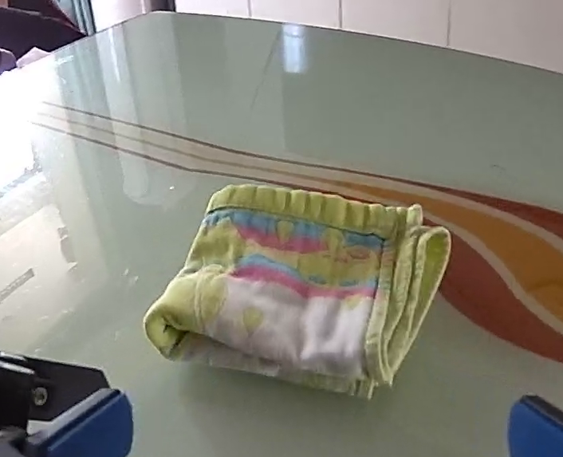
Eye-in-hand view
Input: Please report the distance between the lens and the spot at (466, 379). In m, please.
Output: 0.270 metres.
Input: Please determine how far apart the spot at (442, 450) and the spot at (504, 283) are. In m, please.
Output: 0.124 metres.
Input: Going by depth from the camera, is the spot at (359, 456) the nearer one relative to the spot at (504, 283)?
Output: Yep.
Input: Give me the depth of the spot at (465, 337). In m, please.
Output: 0.294 metres.
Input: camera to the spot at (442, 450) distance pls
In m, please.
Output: 0.238 metres.
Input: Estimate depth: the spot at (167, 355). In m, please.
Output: 0.287 metres.
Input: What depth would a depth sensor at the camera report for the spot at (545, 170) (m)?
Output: 0.427 metres.
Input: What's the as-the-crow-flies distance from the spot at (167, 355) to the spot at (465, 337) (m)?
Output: 0.153 metres.
